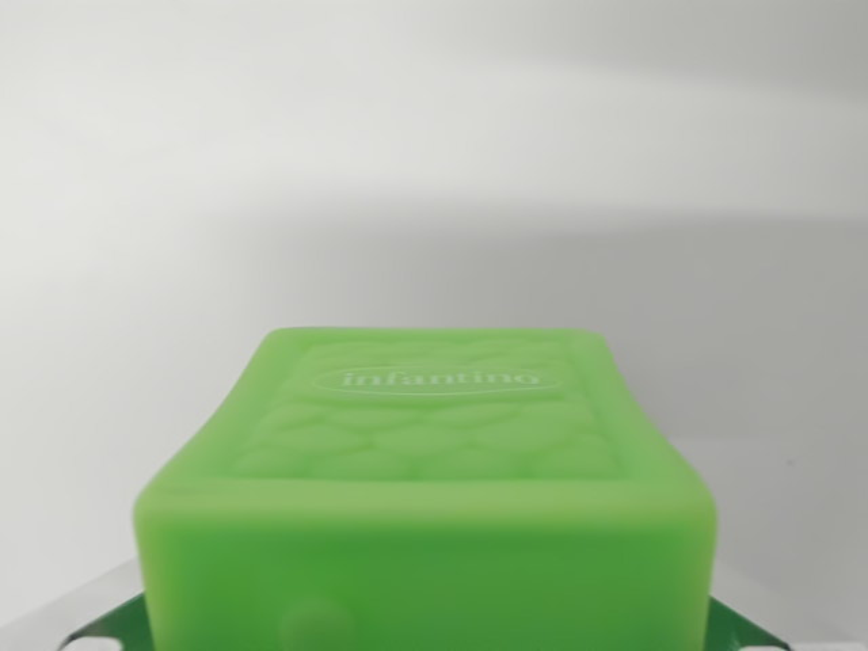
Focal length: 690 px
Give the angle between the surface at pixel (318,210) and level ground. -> ~0°
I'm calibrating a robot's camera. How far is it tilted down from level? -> ~74°
